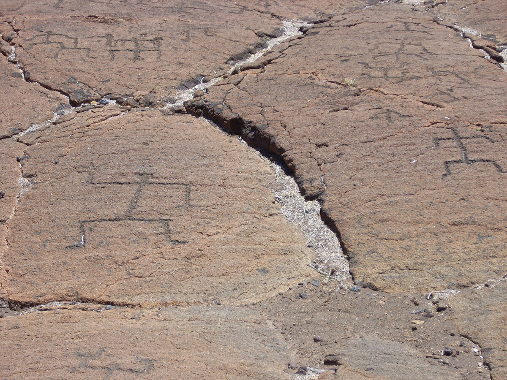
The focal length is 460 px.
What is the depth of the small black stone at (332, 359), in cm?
163.3
